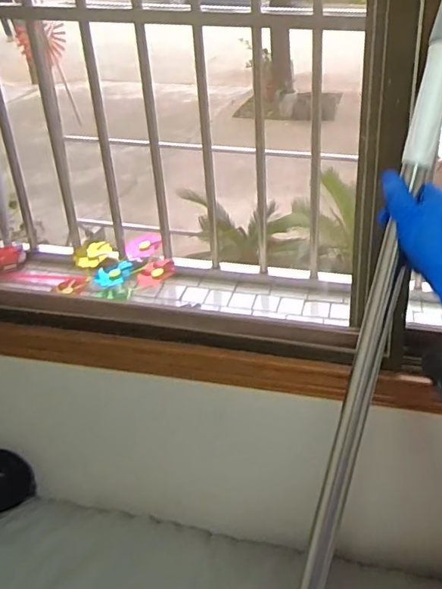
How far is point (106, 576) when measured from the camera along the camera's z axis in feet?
4.460

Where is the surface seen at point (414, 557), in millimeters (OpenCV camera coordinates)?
(435, 535, 1244)

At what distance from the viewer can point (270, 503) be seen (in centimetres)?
175.2

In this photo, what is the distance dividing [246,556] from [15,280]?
838 mm

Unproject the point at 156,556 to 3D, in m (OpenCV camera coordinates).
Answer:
(-0.116, 0.529, 1.357)

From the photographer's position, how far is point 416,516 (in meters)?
1.230

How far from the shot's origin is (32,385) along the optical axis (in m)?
1.617

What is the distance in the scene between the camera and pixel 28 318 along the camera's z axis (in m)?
1.257

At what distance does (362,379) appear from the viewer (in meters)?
0.492

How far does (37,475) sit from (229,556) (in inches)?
22.36

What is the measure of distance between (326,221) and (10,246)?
52.88 inches

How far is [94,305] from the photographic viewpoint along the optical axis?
1.176 m

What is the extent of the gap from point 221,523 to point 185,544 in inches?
16.59

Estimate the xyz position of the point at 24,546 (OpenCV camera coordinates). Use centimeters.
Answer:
(-40.2, 50.1, 140.2)

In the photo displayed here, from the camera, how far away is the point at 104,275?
135.8 cm

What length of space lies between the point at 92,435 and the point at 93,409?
0.226 feet

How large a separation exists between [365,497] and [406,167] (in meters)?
0.972

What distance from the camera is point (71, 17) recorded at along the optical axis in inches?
39.29
